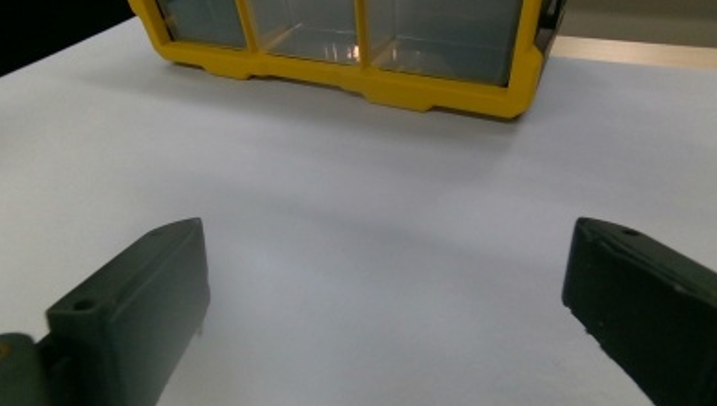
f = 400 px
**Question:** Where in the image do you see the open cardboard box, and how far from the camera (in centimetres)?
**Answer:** I don't see any open cardboard box in this image.

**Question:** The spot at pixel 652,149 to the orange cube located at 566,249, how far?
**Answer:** I can't find the orange cube in this picture.

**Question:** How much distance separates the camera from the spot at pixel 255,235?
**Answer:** The spot at pixel 255,235 is at a depth of 24.0 centimeters.

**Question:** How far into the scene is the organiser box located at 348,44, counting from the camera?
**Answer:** The organiser box located at 348,44 lies at roughly 33.3 centimeters from the camera.

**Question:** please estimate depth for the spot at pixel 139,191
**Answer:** The depth of the spot at pixel 139,191 is 28.0 centimeters.

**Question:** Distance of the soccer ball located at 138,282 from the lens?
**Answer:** I can't see the soccer ball here.

